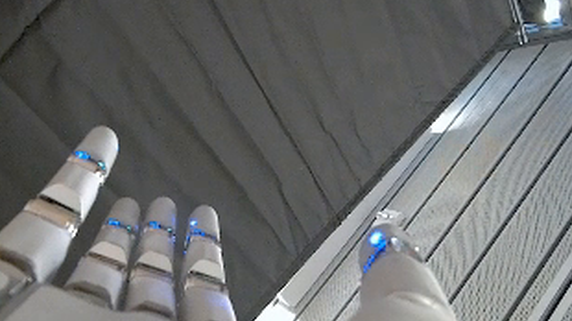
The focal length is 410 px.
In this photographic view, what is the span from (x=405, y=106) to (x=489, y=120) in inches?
53.40

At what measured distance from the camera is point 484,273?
1.671 metres

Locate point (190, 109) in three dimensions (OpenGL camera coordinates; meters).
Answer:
(-0.199, 0.094, -0.835)

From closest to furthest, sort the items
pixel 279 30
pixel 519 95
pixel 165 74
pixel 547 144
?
1. pixel 165 74
2. pixel 279 30
3. pixel 547 144
4. pixel 519 95

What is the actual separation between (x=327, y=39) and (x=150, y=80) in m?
0.441

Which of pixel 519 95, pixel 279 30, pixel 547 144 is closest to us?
pixel 279 30

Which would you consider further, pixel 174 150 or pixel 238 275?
pixel 238 275

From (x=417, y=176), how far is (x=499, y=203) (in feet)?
1.609

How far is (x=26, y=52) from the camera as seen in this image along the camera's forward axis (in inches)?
25.14

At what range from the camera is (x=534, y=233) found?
1698 millimetres

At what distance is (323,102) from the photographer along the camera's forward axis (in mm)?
1038

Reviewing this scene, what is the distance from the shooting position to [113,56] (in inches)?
28.50

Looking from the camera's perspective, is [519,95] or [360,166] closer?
[360,166]

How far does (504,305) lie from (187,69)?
1366 mm

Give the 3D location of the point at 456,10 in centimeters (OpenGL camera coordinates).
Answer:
(44.8, 36.6, -123.8)

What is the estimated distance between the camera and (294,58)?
0.968m

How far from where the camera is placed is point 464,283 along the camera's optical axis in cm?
168.8

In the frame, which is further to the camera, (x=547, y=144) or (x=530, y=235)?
(x=547, y=144)

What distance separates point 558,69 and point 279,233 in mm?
1998

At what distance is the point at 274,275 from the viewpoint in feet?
3.410

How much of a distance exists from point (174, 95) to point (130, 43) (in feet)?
0.394

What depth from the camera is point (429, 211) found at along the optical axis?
208.3 cm

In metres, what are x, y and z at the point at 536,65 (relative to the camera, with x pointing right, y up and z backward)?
(1.314, 0.450, -2.484)
